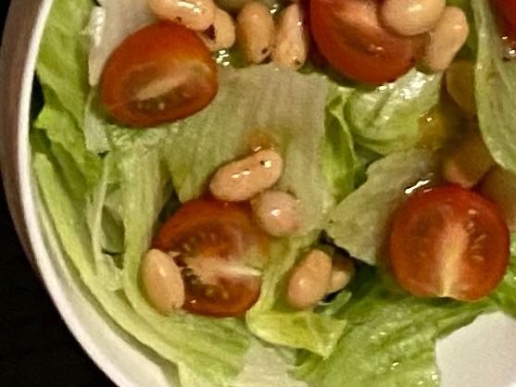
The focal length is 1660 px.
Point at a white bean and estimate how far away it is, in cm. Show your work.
Location: (247, 176)
Edges: (211, 193), (283, 160)
Apparent size = sqrt((283 - 211)**2 + (193 - 160)**2) = 79 px
True size ~ 1.7 cm
Distance = focal length * true size / apparent size = 1660 * 1.7 / 79 = 35.7 cm
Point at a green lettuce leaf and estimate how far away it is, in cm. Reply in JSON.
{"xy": [506, 76], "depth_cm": 37.6}
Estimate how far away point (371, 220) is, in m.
0.381
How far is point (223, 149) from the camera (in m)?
0.368
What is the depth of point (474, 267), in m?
0.371
